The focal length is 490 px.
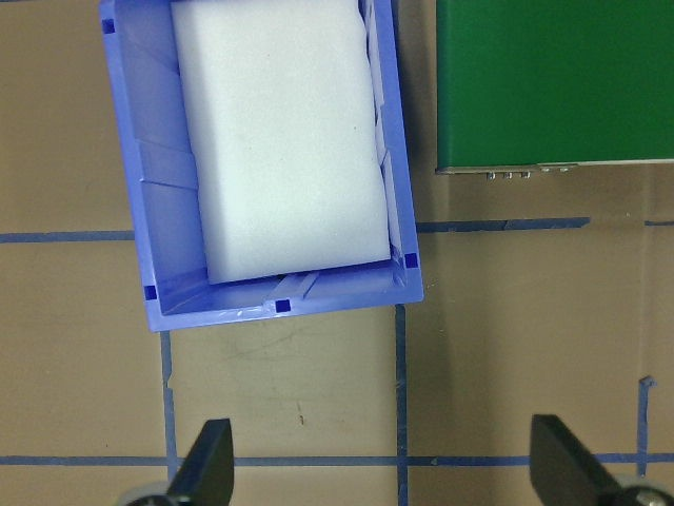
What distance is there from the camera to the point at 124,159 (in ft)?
1.140

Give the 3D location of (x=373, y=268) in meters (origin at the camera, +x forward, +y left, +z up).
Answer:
(0.447, -0.029, -0.013)

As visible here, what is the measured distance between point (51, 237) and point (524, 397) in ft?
1.662

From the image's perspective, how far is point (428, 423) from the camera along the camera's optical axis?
493 millimetres

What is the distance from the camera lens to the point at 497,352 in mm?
483

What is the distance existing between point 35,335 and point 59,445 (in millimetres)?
121

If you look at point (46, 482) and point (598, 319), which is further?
point (46, 482)

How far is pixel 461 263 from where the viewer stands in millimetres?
476

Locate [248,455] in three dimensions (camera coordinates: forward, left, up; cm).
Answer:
(50.9, 9.7, -21.1)

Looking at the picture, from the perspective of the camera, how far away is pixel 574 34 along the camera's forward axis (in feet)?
1.265

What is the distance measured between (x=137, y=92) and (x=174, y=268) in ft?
0.439

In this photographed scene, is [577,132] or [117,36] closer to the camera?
[117,36]

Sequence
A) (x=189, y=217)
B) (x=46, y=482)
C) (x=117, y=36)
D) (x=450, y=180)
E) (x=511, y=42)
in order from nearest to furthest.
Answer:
(x=117, y=36) → (x=511, y=42) → (x=189, y=217) → (x=450, y=180) → (x=46, y=482)

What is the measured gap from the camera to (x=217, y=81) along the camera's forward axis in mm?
437

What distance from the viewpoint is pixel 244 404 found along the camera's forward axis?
504mm

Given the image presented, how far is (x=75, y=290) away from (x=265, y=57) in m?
0.305

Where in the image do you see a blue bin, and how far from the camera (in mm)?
(136,190), 348 mm

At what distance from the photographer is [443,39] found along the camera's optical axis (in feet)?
1.295
